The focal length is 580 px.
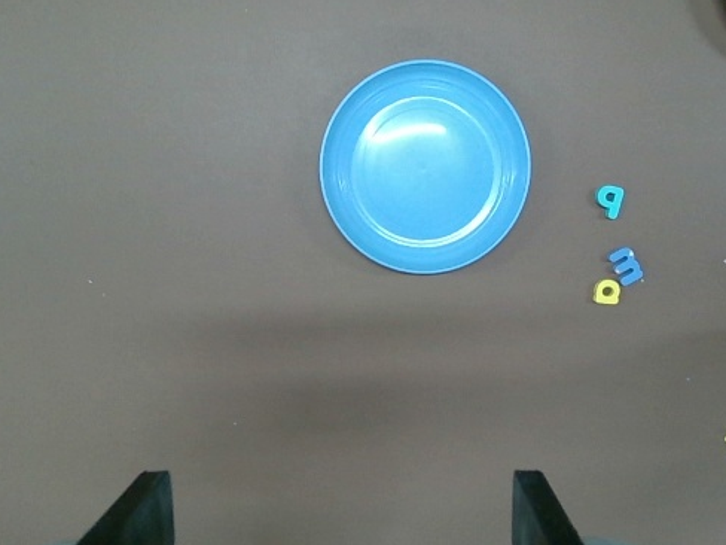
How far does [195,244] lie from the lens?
1.868 ft

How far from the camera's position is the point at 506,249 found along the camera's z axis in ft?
1.87

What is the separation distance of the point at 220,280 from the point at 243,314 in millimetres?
40

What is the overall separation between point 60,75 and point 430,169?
0.36 metres

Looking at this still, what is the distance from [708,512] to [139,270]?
25.70 inches

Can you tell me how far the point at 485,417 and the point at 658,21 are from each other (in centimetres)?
42.5

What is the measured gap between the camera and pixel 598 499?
610mm

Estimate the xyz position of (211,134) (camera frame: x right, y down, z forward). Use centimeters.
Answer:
(-14.4, -13.2, 55.4)

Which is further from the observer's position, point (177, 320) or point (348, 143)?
point (177, 320)

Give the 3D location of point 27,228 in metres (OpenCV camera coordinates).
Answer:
(-0.326, -0.043, 0.567)

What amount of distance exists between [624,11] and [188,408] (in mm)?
581

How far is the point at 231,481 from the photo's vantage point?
606mm

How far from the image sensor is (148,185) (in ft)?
1.84

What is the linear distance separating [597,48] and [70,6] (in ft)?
1.63

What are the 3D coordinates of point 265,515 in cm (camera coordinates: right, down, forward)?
(-10.2, 25.6, 61.2)

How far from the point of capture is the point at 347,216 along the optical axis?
54.9cm

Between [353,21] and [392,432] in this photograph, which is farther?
[392,432]

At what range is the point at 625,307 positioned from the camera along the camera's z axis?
0.58 meters

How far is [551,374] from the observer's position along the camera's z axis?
58.9 centimetres

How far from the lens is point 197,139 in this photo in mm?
554

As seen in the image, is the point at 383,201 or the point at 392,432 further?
the point at 392,432
